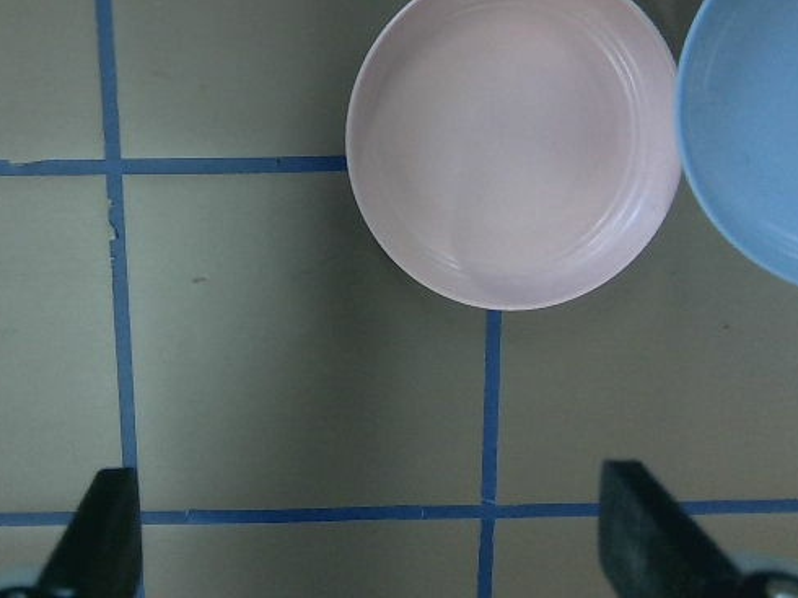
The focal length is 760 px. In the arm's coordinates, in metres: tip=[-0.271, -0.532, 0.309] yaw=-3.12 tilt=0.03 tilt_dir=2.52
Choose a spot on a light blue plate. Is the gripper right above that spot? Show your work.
Light blue plate: at (751, 59)
Where the gripper would land: (318, 234)
Error right in the image ≈ 0.249 m
Error up in the image ≈ 0.102 m
Image right, in the arm's axes = (cos(yaw), sin(yaw)) = (cos(-3.12), sin(-3.12)) = (-1.000, -0.022)
Image up, in the arm's axes = (-sin(yaw), cos(yaw)) = (0.022, -1.000)
Move = error right · image right + error up · image up = 0.249 · (-1.000, -0.022) + 0.102 · (0.022, -1.000) = (-0.247, -0.107) m
Goal = tip + move = (-0.271, -0.532) + (-0.247, -0.107) = (-0.518, -0.639) m
Distance to move = √((-0.247)² + (-0.107)²) = 0.269 m
Lined up (within 0.02 m)? 0.269 ≥ 0.02, so no
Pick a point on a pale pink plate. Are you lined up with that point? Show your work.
Pale pink plate: at (513, 149)
Where the gripper would land: (318, 234)
Error right in the image ≈ 0.123 m
Error up in the image ≈ 0.051 m
Image right, in the arm's axes = (cos(yaw), sin(yaw)) = (cos(-3.12), sin(-3.12)) = (-1.000, -0.022)
Image up, in the arm's axes = (-sin(yaw), cos(yaw)) = (0.022, -1.000)
Move = error right · image right + error up · image up = 0.123 · (-1.000, -0.022) + 0.051 · (0.022, -1.000) = (-0.122, -0.054) m
Goal = tip + move = (-0.271, -0.532) + (-0.122, -0.054) = (-0.393, -0.586) m
Distance to move = √((-0.122)² + (-0.054)²) = 0.133 m
Lined up (within 0.02 m)? 0.133 ≥ 0.02, so no
